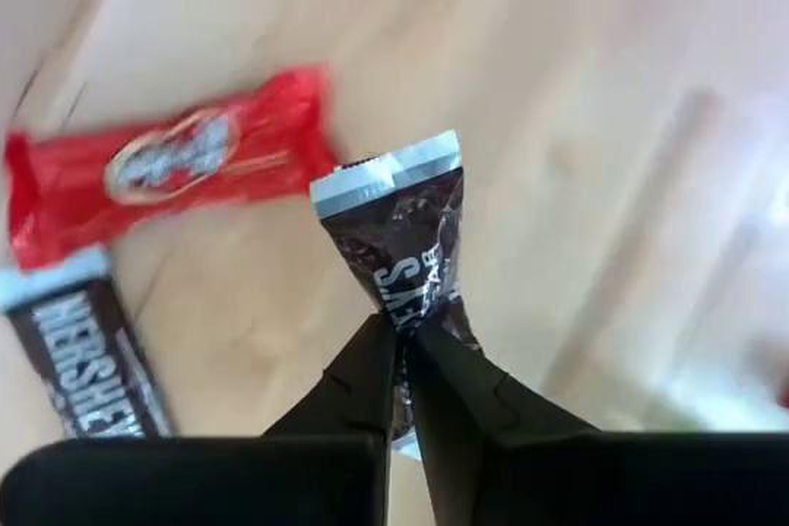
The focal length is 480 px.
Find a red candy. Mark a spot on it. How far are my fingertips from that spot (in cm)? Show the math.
Where the fingertips would meet: at (413, 341), depth ~ 10.9 cm
Red candy: at (240, 151), depth ~ 13.2 cm
Forward = object depth - fingertip depth = 13.2 - 10.9 = 2.3 cm
Right of the fingertips ~ -4.6 cm
Down from the fingertips ~ -4.9 cm
Total distance = sqrt(forward**2 + right**2 + down**2) = sqrt(2.3**2 + (-4.6)**2 + (-4.9)**2) = 7.1 cm
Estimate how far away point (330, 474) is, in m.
0.04
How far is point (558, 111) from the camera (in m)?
0.16
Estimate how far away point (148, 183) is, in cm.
12.7
